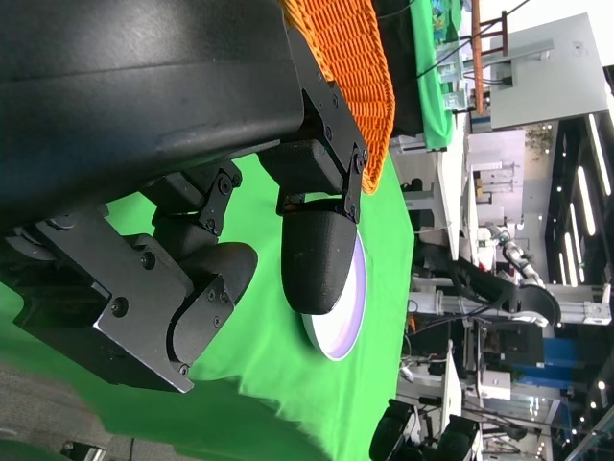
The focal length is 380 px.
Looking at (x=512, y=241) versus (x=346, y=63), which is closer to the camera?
(x=346, y=63)

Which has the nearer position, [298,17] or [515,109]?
[298,17]

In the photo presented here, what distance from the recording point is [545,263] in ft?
13.853

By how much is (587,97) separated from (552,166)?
3.523 m

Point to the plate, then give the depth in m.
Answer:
(347,318), 0.546 m

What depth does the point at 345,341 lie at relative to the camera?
51.7 cm

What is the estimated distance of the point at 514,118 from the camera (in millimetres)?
1313

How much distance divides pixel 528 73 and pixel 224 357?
1.535 metres

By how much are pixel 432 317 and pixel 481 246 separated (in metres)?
0.663

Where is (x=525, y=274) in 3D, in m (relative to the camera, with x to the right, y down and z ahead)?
(1.302, 0.263, 2.284)

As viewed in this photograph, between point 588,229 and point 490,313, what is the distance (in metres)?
2.234

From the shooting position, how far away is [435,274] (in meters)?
2.187

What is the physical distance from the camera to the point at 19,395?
79.5 cm

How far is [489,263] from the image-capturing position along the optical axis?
2.930m

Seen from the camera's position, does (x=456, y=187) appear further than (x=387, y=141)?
Yes

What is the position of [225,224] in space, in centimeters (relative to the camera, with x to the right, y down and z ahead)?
(-7.8, -0.6, 33.8)

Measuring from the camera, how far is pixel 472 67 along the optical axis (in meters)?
1.080

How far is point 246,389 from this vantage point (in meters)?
0.362
